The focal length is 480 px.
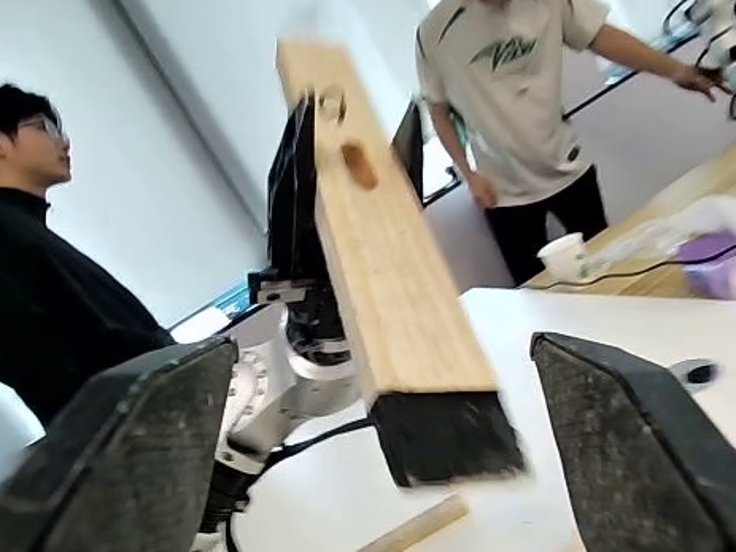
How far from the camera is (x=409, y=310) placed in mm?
170

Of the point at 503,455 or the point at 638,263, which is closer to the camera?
the point at 503,455

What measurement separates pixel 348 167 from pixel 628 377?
179mm

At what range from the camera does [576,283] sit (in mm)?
864

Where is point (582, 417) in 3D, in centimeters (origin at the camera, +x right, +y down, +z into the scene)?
(3.6, 2.3, 7.7)

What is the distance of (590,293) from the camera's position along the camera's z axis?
2.645 ft

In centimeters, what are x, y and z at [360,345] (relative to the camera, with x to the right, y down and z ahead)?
(-0.3, 2.3, 16.0)

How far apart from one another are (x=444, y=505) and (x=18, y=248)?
3.170ft

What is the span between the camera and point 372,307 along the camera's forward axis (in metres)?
0.169

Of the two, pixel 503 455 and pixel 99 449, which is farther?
pixel 503 455

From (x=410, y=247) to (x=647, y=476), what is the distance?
14.4cm

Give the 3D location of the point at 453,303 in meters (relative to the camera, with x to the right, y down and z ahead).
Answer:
(0.032, 0.010, 0.177)

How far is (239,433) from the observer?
0.317 m

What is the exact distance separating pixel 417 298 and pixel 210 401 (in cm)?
10.0

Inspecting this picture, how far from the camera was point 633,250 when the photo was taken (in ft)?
2.846

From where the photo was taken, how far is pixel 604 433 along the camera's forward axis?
6.9cm

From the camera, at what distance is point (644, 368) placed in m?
0.070

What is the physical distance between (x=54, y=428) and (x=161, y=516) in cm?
2.0

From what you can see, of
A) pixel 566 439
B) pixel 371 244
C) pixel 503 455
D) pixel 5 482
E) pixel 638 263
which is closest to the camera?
pixel 5 482

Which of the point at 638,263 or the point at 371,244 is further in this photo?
the point at 638,263

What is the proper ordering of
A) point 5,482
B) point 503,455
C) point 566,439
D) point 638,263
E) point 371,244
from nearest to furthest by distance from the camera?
point 5,482 < point 566,439 < point 503,455 < point 371,244 < point 638,263

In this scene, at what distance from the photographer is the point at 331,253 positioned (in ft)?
0.646
